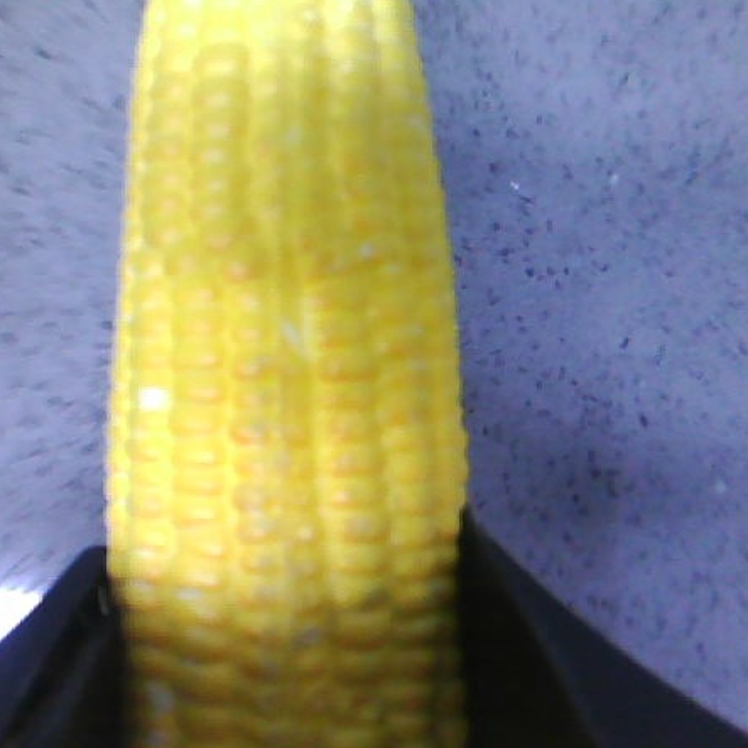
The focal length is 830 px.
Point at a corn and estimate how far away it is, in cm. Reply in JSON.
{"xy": [289, 471], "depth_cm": 9.2}
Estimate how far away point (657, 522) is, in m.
0.22
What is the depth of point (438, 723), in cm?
8.5
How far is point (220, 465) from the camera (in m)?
0.09
